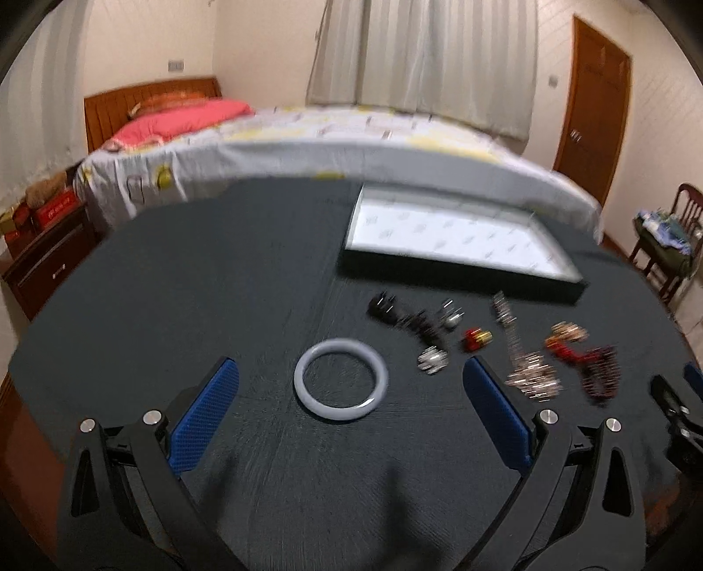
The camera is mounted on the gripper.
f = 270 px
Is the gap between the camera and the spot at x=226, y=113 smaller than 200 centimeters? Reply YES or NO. YES
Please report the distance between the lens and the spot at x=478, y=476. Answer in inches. 5.4 inches
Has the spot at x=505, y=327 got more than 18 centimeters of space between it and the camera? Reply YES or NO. YES
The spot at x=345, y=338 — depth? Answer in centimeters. 23.1 centimeters
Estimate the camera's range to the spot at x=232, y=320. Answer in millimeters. 237 millimeters
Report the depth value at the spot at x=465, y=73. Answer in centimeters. 134.8 centimeters
